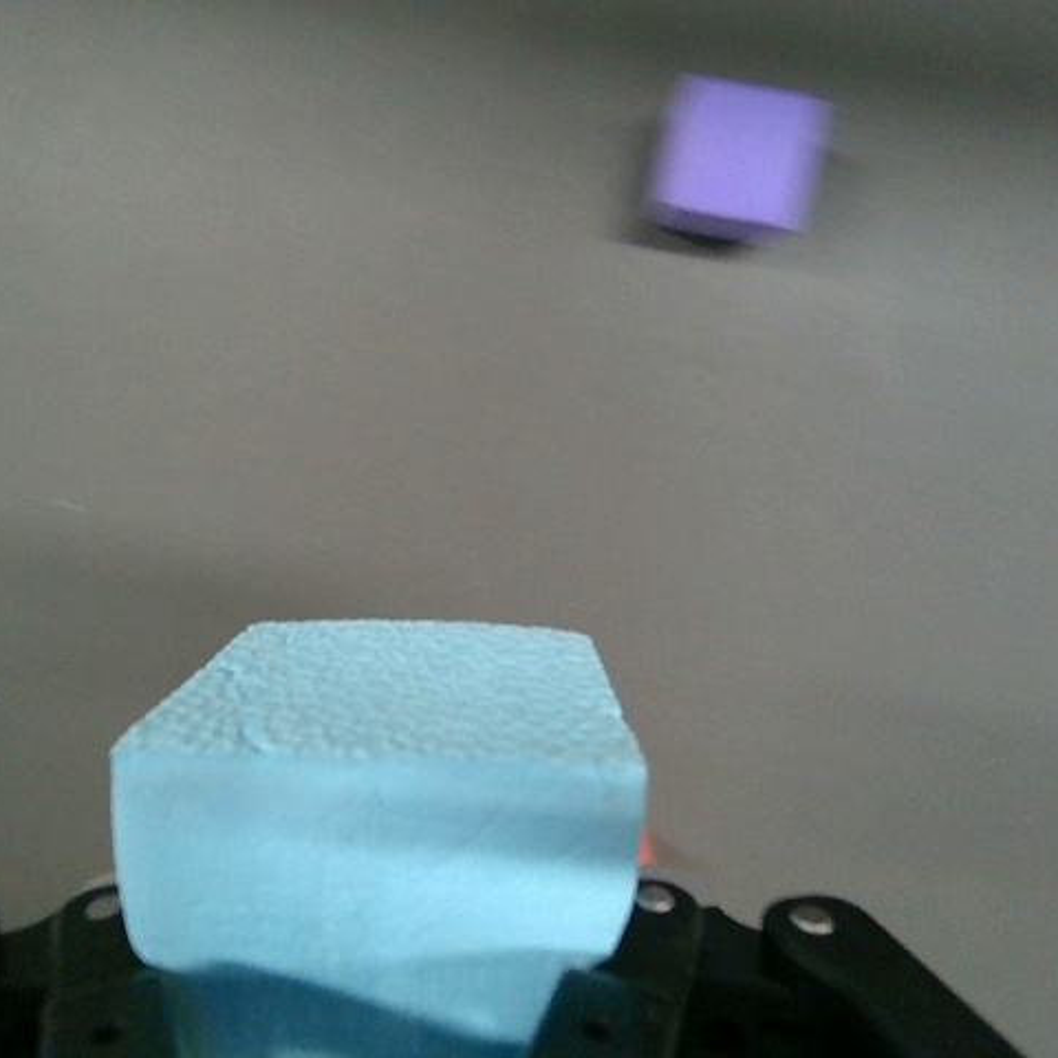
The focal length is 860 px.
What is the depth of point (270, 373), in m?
0.507
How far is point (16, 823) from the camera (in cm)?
58.0
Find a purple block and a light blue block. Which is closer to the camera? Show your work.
Purple block: pixel (737, 170), depth ≈ 40.8 cm
Light blue block: pixel (380, 816), depth ≈ 9.6 cm
Compare the depths: 9.6 < 40.8
Answer: light blue block
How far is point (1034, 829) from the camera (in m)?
0.512
